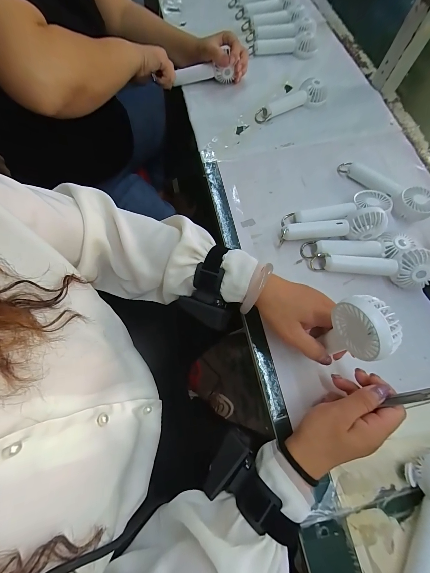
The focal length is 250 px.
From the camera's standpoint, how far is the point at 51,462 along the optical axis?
7.12 inches

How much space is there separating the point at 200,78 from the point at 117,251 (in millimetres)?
468

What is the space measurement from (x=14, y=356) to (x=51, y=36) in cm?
36.2

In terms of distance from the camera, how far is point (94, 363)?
0.713ft

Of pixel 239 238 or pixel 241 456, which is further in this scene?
pixel 239 238

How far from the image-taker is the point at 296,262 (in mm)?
387

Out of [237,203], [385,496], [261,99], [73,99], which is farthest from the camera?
[261,99]

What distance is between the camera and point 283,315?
27.3 centimetres

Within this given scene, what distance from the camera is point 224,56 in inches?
18.97

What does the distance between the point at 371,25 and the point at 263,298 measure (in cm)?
86.9

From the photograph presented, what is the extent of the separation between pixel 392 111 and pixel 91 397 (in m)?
0.74

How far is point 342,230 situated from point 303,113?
30.0 cm

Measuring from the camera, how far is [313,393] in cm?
32.2

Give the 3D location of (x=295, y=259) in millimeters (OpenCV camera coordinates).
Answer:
(126, -41, 388)

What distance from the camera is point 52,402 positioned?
0.19 metres

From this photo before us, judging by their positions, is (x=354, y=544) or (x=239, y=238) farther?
(x=239, y=238)

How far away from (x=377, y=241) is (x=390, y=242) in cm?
1.6

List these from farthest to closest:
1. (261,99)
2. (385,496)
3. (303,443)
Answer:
(261,99) → (385,496) → (303,443)

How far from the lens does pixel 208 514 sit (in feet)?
0.85

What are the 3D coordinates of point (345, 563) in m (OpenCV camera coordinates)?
(0.136, 0.290, 0.260)

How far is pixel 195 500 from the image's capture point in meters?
0.28

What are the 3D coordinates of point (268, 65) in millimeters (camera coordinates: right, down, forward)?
(121, -502, 564)

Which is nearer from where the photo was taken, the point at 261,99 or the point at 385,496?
the point at 385,496
